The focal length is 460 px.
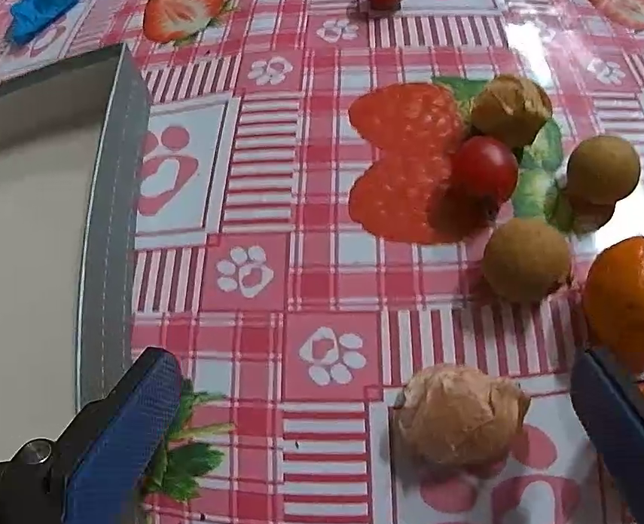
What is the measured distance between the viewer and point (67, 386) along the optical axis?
0.468ft

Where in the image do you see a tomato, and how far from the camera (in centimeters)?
(486, 170), 13.7 centimeters

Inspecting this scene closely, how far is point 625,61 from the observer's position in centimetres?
17.2

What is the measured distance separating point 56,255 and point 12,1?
0.943ft

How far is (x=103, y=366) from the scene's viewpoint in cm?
12.6

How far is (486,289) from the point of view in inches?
5.51

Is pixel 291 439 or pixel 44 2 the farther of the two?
pixel 44 2

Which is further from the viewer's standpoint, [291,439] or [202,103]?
[202,103]

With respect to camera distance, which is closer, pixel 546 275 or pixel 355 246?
pixel 546 275

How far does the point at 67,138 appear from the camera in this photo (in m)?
0.19

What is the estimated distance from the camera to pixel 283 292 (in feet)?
0.49

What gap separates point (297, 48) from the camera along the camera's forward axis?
195 millimetres

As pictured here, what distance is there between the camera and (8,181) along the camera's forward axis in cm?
18.6

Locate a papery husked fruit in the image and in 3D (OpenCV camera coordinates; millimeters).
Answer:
(459, 424), at (33, 41, 107)

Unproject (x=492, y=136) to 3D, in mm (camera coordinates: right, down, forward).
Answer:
(60, -44, 151)

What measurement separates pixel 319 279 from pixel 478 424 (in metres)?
0.07

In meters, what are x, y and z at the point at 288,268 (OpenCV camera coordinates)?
(-0.011, 0.002, 0.152)

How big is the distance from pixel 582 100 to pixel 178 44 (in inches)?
7.71

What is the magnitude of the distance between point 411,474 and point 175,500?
2.85 inches
